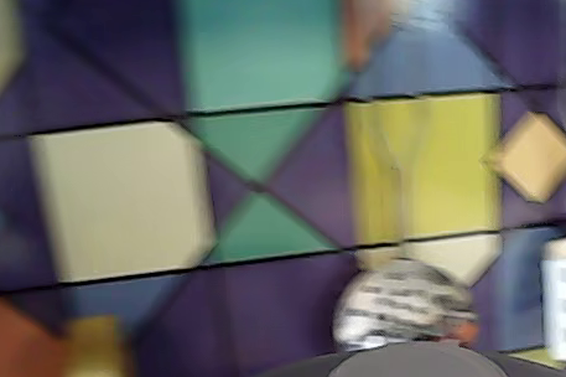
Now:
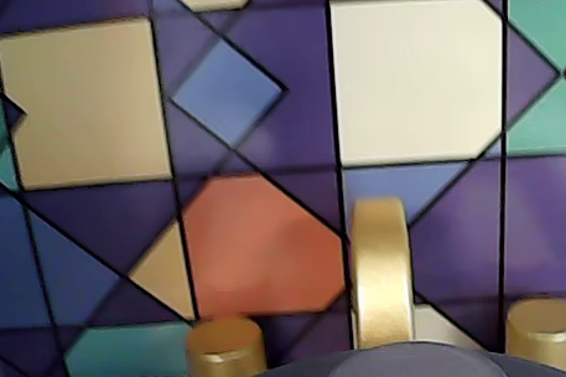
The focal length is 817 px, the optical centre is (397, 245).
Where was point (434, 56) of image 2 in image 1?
[143, 180]
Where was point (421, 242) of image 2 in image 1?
[154, 350]
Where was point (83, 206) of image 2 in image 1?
out of view
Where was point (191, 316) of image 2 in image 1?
out of view
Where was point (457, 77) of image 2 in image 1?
[167, 197]
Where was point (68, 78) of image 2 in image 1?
out of view
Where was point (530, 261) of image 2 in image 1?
[257, 356]
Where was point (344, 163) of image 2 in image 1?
[71, 280]
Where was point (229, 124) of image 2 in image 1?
out of view
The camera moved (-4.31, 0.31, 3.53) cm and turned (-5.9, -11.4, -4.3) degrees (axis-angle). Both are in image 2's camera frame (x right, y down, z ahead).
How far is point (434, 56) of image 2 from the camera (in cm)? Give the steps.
Match in image 1: (143, 180)
Lens distortion: small
With the camera's turn undone = (143, 180) rotated by (5.9, 11.4, 4.3) degrees = (319, 86)
Shift in x = 319 - 434 = -115 px
Pixels from centre = 319 - 397 = -78 px
Depth = (focal length × move right - pixels from centre × move ahead) / shift = (817 × (-4.31) - (-78) × 3.53) / (-115) = (-3521.27 - (-275.34)) / (-115) = -3245.93 / (-115) = 28.2 cm
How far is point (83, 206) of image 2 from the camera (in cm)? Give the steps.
Match in image 1: out of view, so can't triangulate
Depth by eye ≈ 29.7 cm
